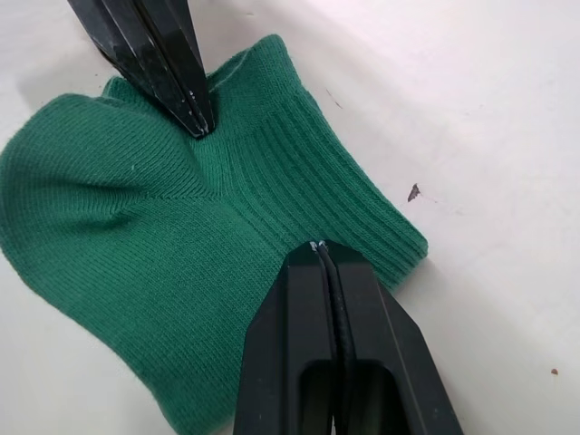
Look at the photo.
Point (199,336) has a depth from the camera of 86 millimeters.
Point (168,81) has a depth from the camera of 107 millimeters.
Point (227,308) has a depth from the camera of 91 millimeters.
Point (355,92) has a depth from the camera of 147 millimeters.
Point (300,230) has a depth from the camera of 101 millimeters.
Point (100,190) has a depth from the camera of 101 millimeters.
